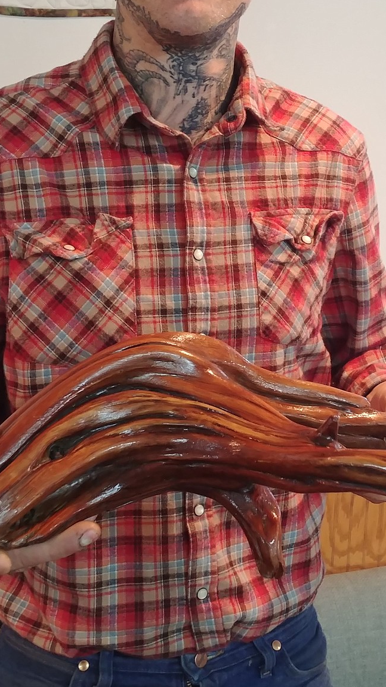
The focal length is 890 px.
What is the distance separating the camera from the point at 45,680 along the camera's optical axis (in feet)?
3.06

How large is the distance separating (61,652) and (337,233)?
541 millimetres

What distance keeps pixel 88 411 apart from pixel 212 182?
0.32 m

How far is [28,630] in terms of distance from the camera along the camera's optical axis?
941 mm

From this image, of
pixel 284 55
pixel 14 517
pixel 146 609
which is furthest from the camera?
pixel 284 55

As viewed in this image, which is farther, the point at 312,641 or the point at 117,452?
the point at 312,641

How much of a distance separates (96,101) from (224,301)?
0.83ft

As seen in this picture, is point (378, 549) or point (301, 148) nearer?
point (301, 148)

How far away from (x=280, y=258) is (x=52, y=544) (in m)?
0.40

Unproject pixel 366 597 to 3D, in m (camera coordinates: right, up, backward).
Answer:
(0.38, -0.55, -1.95)

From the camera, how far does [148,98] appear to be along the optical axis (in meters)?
0.94

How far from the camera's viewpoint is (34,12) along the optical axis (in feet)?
5.31

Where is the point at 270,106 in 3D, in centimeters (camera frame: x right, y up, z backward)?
(9, 28, -102)

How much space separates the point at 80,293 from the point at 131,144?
0.17m

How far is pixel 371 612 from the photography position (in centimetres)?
193

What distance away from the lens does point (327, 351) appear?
105 cm

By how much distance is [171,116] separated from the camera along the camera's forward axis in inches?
37.1

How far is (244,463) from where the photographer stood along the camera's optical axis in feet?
2.46

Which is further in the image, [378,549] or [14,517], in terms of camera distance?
[378,549]

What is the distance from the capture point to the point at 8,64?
5.33ft

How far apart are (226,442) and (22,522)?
0.18 m

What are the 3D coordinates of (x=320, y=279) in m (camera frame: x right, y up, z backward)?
(0.14, 0.07, -0.99)

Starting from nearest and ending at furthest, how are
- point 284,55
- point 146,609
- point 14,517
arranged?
1. point 14,517
2. point 146,609
3. point 284,55
